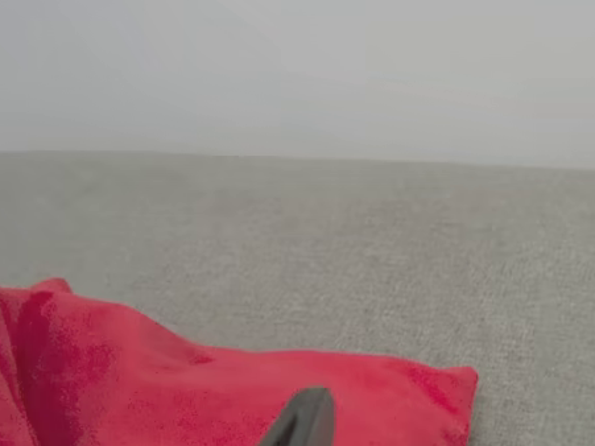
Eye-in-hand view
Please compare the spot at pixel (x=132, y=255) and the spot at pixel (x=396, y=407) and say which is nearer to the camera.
the spot at pixel (x=396, y=407)

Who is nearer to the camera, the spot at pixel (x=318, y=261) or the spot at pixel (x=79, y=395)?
the spot at pixel (x=79, y=395)

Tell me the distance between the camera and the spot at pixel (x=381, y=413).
approx. 7.5 inches

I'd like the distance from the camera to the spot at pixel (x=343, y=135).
approx. 25.7 inches

